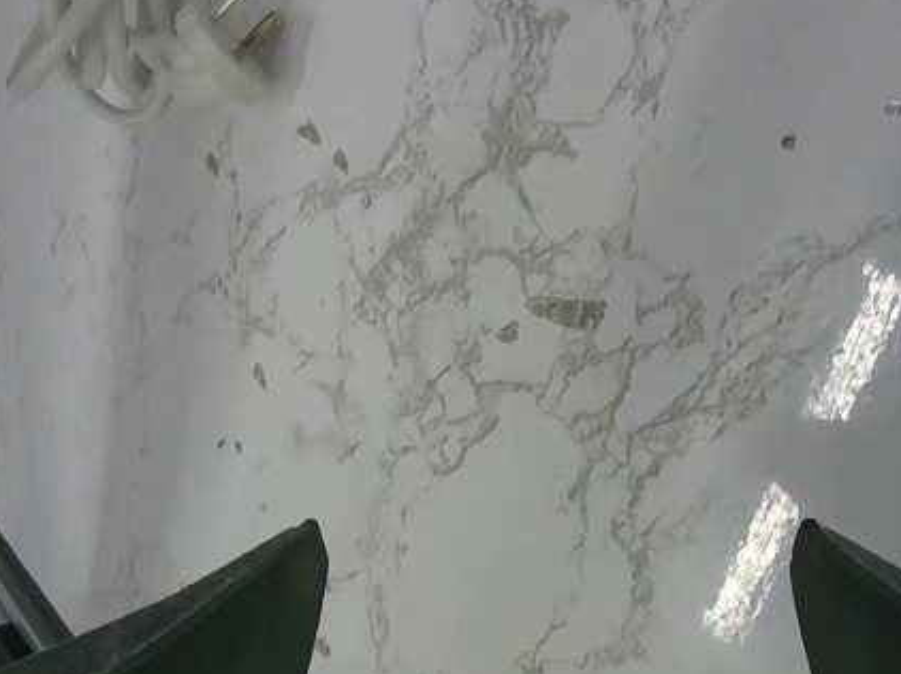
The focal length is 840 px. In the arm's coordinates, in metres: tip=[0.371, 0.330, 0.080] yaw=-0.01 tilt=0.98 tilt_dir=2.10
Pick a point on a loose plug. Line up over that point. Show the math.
Loose plug: pixel (122, 24)
Where the gripper would land: (722, 503)
Gap right in the image ≈ -0.274 m
Gap up in the image ≈ 0.179 m
Image right, in the arm's axes = (cos(yaw), sin(yaw)) = (cos(-0.01), sin(-0.01)) = (1.000, -0.010)
Image up, in the arm's axes = (-sin(yaw), cos(yaw)) = (0.010, 1.000)
Move = gap right × image right + gap up × image up = -0.274 × (1.000, -0.010) + 0.179 × (0.010, 1.000) = (-0.272, 0.182) m
New position = tip + move = (0.371, 0.330) + (-0.272, 0.182) = (0.099, 0.512) m
Length of the move = √((-0.272)² + 0.182²) = 0.327 m
Lined up before moving (within 0.02 m)? 0.327 ≥ 0.02, so no
